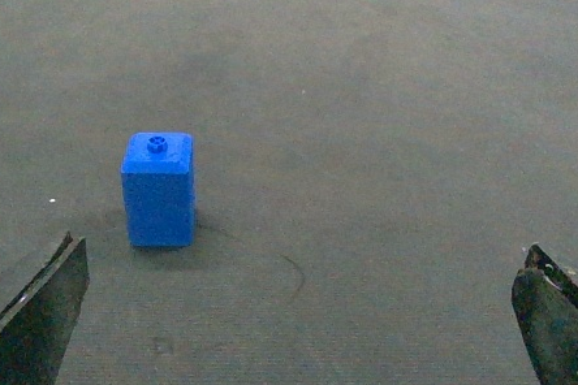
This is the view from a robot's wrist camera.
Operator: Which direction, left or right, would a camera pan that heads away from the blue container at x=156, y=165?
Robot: Right
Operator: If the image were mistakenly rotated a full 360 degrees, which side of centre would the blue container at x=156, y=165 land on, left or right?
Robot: Left
